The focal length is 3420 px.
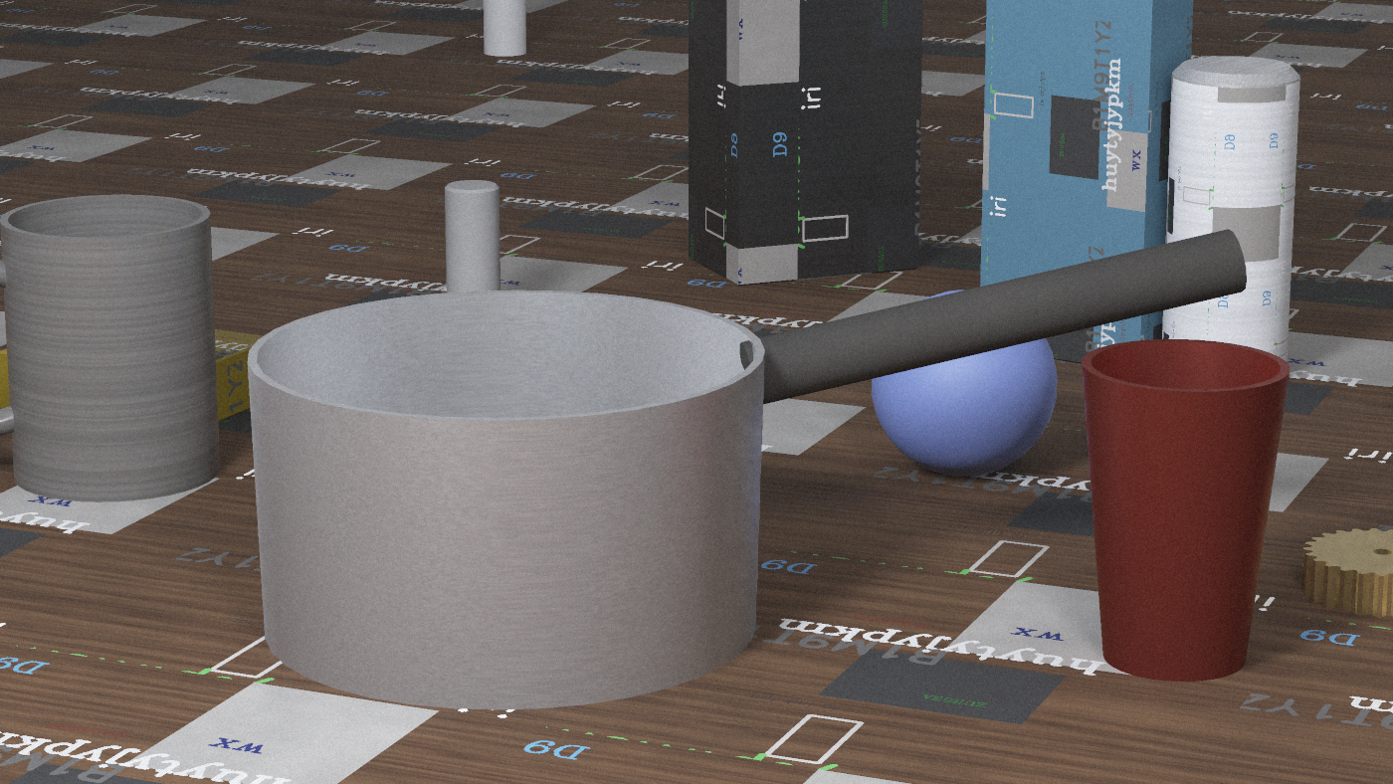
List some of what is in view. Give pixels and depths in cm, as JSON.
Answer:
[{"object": "can", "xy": [1236, 190], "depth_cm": 141.7}, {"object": "cup", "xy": [1180, 498], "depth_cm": 107.5}]

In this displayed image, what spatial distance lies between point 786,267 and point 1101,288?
1.609 ft

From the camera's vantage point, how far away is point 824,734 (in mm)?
1052

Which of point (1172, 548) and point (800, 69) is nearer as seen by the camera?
point (1172, 548)

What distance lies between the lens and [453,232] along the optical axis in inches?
59.91

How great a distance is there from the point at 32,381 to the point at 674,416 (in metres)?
0.325

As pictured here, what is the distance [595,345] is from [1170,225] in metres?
0.338

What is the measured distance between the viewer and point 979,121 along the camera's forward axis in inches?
79.75

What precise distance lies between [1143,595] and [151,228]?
1.473ft

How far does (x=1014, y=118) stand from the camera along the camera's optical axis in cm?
147.5

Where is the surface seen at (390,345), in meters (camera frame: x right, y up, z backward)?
(-0.107, 0.016, -1.197)

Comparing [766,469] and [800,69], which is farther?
[800,69]

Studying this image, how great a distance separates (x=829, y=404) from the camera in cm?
141.9

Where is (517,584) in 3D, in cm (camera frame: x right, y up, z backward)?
(-5.5, -6.0, -106.1)

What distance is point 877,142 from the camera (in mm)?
1631

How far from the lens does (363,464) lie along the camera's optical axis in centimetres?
106.0

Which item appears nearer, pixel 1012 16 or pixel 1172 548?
pixel 1172 548

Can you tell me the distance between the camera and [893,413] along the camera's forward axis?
4.252 ft
